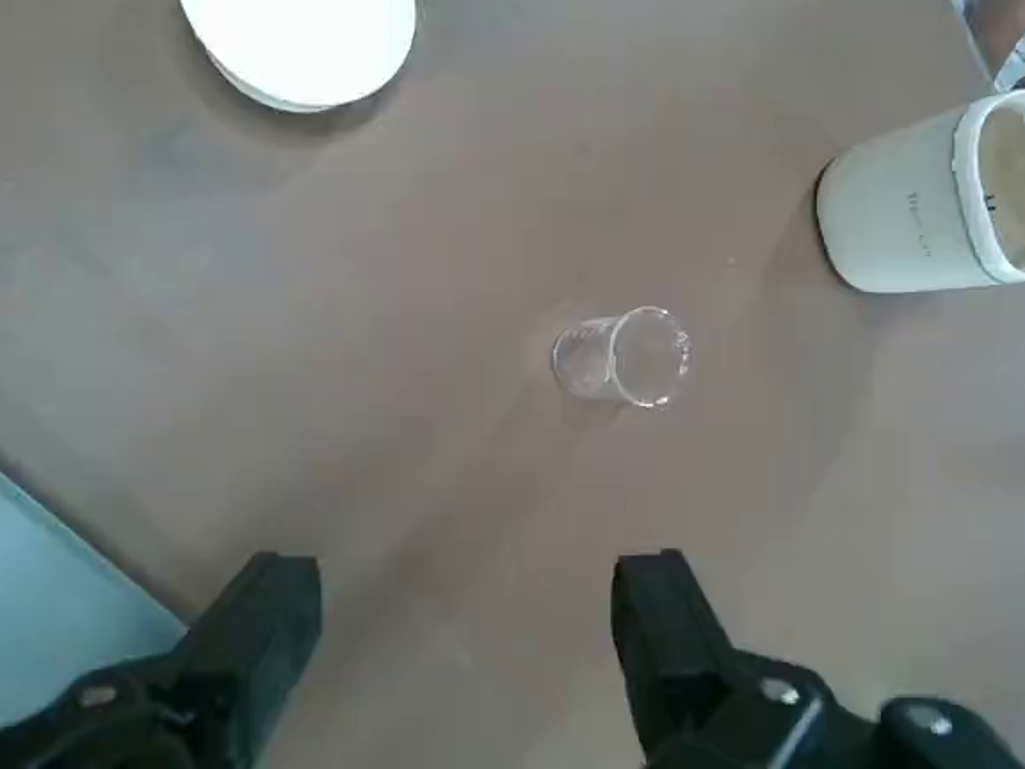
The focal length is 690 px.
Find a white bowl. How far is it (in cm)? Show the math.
Location: (299, 2)
Edges: (185, 13), (415, 13)
Size in pixels = 415 - 185 = 230 px
Real size: about 11.9 cm
Distance from the camera = focal length * real size / size in pixels = 690 * 11.9 / 230 = 35.7 cm
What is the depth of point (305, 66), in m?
0.373
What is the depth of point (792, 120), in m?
0.579
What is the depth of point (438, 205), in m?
0.429
